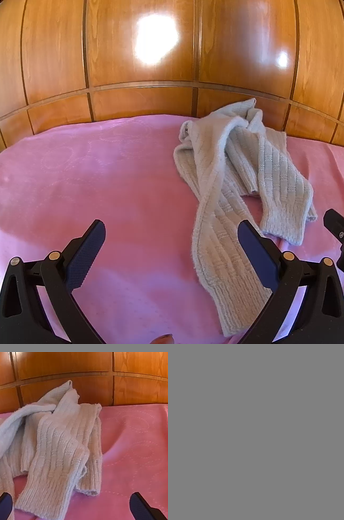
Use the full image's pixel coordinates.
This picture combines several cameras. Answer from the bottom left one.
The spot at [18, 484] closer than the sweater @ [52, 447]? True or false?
True
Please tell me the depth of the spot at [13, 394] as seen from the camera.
55.6 cm
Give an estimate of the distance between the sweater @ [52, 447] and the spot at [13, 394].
40.8 cm
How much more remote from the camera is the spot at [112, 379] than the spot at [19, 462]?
30.3 cm
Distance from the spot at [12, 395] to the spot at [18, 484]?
45.1 cm
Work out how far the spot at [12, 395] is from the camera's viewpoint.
55.6 cm
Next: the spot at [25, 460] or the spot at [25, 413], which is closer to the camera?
The spot at [25, 460]
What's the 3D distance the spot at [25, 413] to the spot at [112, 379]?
42.2 cm
